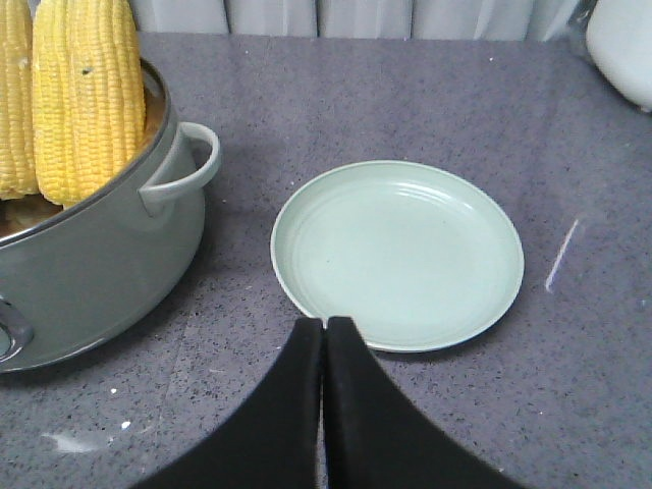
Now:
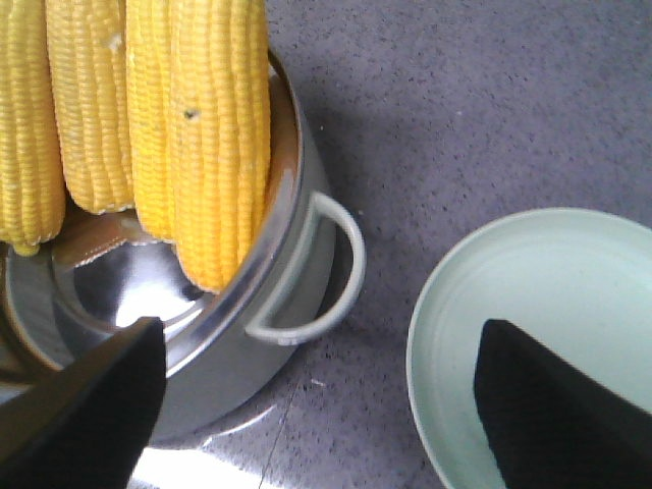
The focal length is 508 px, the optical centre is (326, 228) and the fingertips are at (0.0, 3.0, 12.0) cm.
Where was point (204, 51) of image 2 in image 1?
[95, 32]
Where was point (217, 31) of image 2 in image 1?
[104, 20]
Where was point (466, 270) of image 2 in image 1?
[307, 209]
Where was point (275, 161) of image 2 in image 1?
[150, 112]
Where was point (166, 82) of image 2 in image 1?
[65, 70]
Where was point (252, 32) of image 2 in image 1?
[126, 25]
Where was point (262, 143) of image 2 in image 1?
[139, 94]
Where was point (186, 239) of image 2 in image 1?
[85, 166]
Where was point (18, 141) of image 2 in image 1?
out of view
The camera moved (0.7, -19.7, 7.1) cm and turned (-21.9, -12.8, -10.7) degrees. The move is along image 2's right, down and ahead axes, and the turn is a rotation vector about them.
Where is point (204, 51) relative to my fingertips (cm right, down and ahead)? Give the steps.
In image 1: (95, 32)
Lens distortion: small
Corrected for the turn = (95, 32) rotated by (21.9, 12.8, 10.7) degrees = (245, -258)
Parallax in y = -258 - 51 = -309 px
Pixels from centre = -258 - 228 = -486 px
Depth = (focal length * move down - pixels from centre * move ahead) / parallax = (508 * (-19.7) - (-486) * 7.1) / (-309) = (-10007.6 - (-3450.6)) / (-309) = -6557 / (-309) = 21.2 cm
Right of the camera = (x - centre x) * depth / focal length = (204 - 326) * 21.2 / 508 = -5.1 cm
Down from the camera = (y - centre y) * depth / focal length = (51 - 228) * 21.2 / 508 = -7.4 cm
From the fingertips = (right, down, depth) - fingertips = (-5.1, -7.4, 21.2) - (0.0, 3.0, 12.0) = (-5.1, -10.4, 9.2) cm
Is that point where the fingertips would close? no
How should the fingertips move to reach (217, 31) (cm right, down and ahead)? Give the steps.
In image 1: (104, 20)
Lens distortion: small
Corrected for the turn = (104, 20) rotated by (21.9, 12.8, 10.7) degrees = (257, -276)
Parallax in y = -276 - 31 = -307 px
Pixels from centre = -276 - 228 = -504 px
Depth = (focal length * move down - pixels from centre * move ahead) / parallax = (508 * (-19.7) - (-504) * 7.1) / (-307) = (-10007.6 - (-3578.4)) / (-307) = -6429.2 / (-307) = 20.9 cm
Right of the camera = (x - centre x) * depth / focal length = (217 - 326) * 20.9 / 508 = -4.5 cm
Down from the camera = (y - centre y) * depth / focal length = (31 - 228) * 20.9 / 508 = -8.1 cm
From the fingertips = (right, down, depth) - fingertips = (-4.5, -8.1, 20.9) - (0.0, 3.0, 12.0) = (-4.5, -11.1, 8.9) cm
Is that point where the fingertips would close? no
